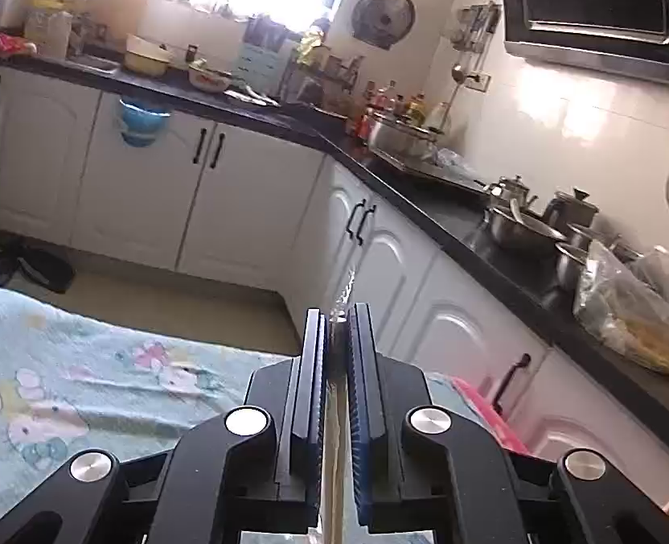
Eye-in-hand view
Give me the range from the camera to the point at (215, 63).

1.95 m

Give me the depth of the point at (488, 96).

1.83 m

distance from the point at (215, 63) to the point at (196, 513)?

2.16 m

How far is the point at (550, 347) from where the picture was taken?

0.74 m

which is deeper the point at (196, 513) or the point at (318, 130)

the point at (318, 130)

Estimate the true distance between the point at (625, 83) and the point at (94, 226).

1.82 m

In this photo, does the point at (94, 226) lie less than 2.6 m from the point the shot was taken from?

yes

